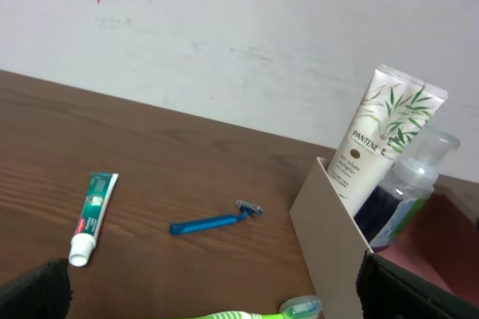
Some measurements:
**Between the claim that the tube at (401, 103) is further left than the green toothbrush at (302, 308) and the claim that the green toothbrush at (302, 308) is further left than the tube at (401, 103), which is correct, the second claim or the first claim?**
The second claim

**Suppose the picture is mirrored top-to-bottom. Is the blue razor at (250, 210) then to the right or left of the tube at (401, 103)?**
Left

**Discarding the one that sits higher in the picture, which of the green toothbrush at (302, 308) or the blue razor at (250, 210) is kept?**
The green toothbrush

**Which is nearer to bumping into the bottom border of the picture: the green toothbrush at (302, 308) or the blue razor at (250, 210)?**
The green toothbrush

